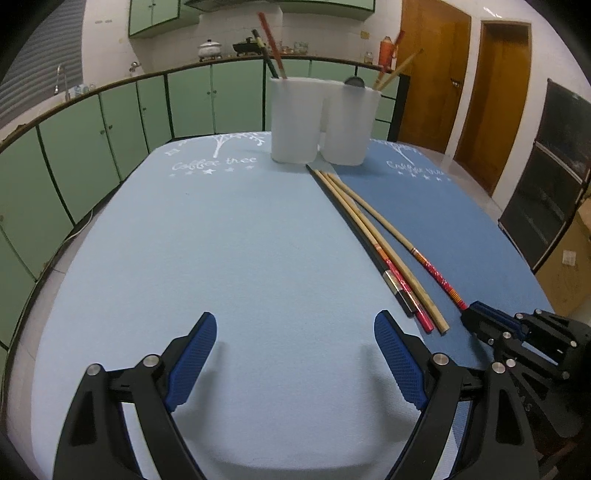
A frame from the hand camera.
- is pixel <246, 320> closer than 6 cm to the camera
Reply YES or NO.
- NO.
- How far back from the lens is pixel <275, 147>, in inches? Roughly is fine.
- Its depth is about 12 in.
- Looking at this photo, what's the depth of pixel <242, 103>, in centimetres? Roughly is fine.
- 160 cm, roughly.
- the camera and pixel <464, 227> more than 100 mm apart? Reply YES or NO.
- YES.
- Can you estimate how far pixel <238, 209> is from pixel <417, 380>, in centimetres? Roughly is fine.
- approx 21 cm
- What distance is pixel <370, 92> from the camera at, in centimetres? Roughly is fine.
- Close to 23 cm.
